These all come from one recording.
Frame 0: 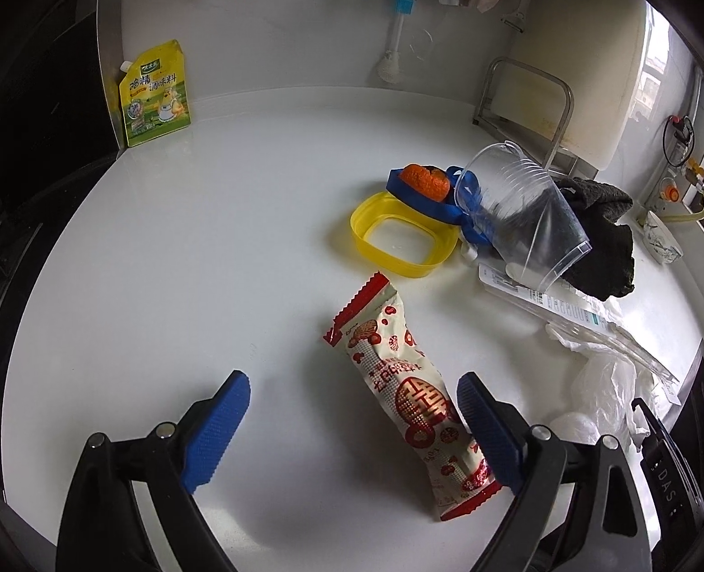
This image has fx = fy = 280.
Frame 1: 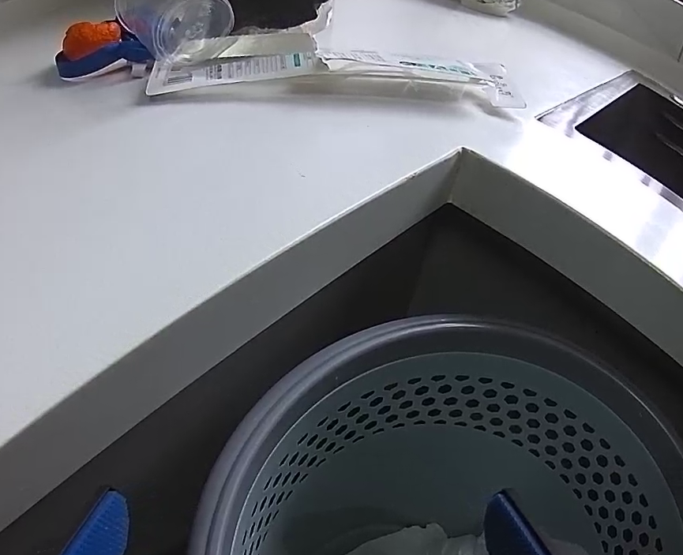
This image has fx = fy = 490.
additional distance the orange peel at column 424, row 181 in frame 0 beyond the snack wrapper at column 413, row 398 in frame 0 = 10.7 centimeters
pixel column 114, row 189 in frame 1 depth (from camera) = 19.0 centimeters
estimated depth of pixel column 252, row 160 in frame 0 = 26.6 centimeters
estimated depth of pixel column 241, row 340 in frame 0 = 14.1 centimeters
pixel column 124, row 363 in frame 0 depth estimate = 12.0 centimeters
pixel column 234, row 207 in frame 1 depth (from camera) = 18.6 centimeters
